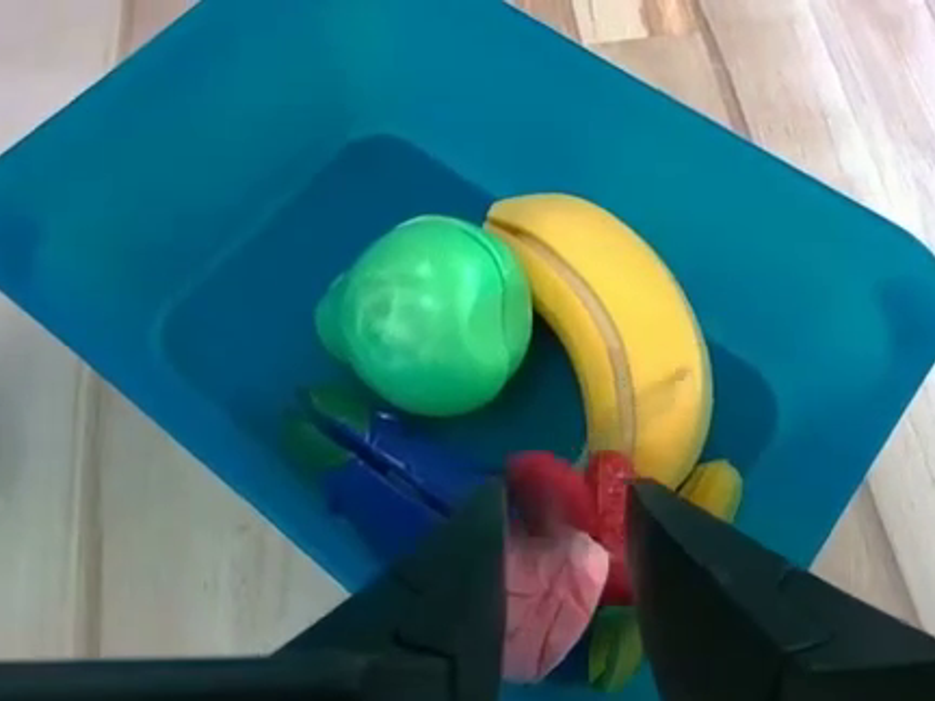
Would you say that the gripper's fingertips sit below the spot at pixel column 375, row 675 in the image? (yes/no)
No.
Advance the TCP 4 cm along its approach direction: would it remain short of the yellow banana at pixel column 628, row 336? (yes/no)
yes
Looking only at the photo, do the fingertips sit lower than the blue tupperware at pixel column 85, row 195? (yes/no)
Yes.
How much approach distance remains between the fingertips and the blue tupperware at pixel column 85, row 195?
The blue tupperware at pixel column 85, row 195 is 7.6 cm ahead.
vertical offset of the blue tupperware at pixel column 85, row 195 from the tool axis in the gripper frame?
That's 4.0 cm up, gripper frame.
